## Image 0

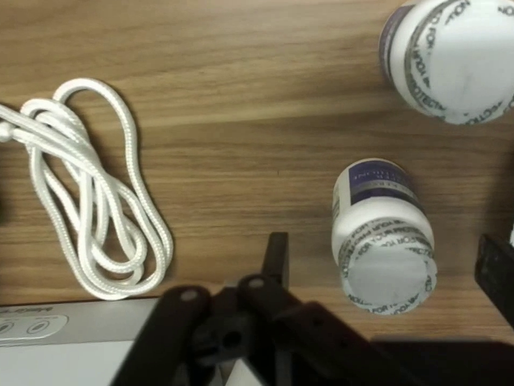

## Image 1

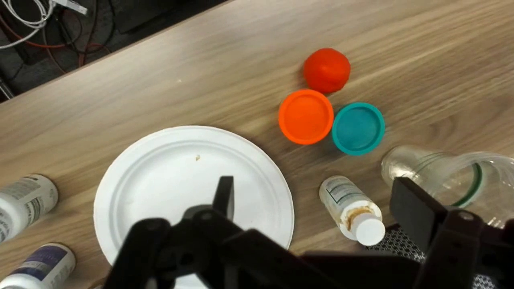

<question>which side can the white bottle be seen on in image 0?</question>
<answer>Right.</answer>
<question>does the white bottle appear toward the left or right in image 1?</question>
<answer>Right.</answer>
